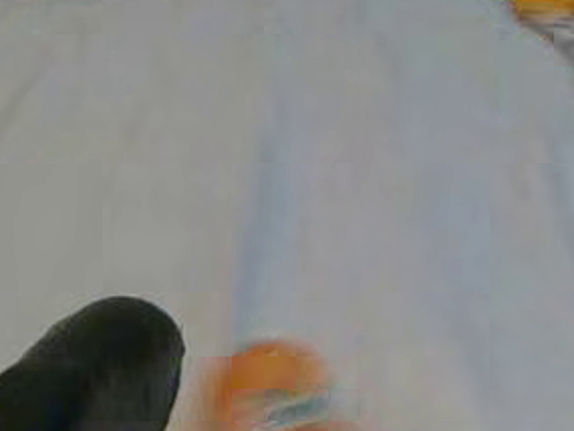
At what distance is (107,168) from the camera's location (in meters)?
0.573

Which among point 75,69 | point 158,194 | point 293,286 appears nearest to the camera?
point 293,286

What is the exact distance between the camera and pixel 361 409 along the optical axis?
36.3 centimetres

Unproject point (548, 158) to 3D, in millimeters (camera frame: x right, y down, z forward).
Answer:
(181, -39, 549)

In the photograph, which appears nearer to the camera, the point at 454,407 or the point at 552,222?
the point at 454,407

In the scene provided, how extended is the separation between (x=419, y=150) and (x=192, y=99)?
0.644 ft

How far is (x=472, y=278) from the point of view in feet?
1.449

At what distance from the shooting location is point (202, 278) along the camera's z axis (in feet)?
1.497

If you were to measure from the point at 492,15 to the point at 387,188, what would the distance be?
0.348 metres

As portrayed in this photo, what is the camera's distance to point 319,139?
0.590m

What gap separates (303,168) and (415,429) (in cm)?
24.7

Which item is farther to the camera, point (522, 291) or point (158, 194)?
point (158, 194)

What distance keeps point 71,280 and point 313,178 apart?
0.565 feet

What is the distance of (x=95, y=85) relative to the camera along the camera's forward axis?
69.7 centimetres

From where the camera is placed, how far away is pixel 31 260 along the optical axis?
48.4 centimetres

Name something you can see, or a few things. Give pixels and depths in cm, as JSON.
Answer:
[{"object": "orange cap", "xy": [266, 373], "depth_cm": 34.2}]

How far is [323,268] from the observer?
458 mm

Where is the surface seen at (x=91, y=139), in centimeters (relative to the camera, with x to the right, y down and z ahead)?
(-14.1, -5.4, 61.2)
